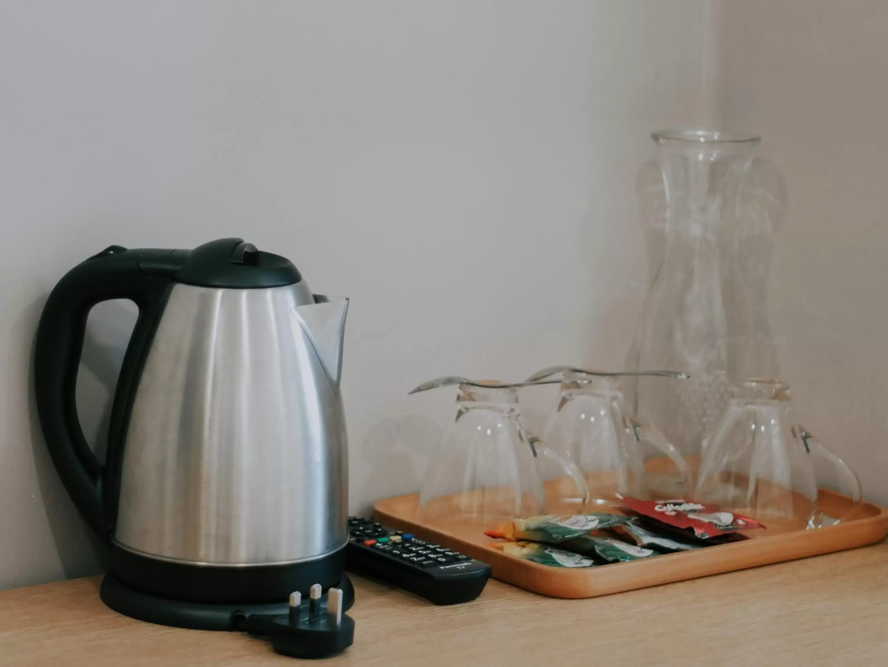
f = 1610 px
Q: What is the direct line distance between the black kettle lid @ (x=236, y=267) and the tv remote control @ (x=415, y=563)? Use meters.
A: 0.23 meters.
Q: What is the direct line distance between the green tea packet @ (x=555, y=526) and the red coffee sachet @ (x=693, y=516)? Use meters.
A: 0.11 meters.
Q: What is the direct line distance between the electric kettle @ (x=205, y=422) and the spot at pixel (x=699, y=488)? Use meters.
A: 0.43 meters.
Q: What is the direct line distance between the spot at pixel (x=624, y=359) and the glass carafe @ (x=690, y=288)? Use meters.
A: 0.09 meters.
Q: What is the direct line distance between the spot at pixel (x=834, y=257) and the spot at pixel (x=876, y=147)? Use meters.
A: 0.10 meters.
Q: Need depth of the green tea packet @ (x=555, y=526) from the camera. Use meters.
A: 1.12 meters.
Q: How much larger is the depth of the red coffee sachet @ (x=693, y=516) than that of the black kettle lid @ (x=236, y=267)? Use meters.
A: 0.16 meters.
